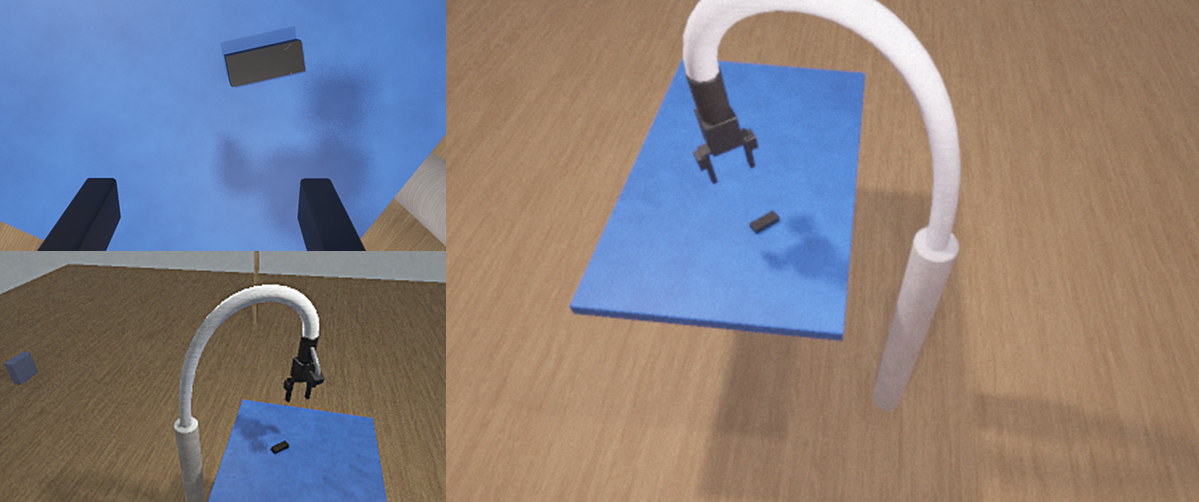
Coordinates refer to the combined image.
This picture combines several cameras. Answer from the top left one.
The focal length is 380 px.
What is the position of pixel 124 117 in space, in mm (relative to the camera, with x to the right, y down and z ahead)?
(-81, -7, 312)

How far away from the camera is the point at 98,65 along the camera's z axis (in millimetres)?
297

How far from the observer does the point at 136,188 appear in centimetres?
33.3

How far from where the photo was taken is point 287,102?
321mm

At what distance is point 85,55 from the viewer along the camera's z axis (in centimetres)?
29.4

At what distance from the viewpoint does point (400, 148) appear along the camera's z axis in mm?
346

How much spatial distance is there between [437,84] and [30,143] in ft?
1.144

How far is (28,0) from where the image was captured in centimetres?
27.8

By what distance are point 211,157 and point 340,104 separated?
4.74 inches

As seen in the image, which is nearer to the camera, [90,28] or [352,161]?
[90,28]

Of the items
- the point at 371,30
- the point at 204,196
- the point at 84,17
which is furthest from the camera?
the point at 204,196

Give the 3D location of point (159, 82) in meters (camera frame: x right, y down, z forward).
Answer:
(-0.051, -0.035, 0.306)

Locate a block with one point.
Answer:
[265,62]

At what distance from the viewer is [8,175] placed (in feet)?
1.042

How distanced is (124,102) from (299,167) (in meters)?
0.163

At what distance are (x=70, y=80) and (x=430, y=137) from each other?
316mm

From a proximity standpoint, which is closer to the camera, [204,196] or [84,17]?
[84,17]

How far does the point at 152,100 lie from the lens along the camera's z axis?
0.310 m
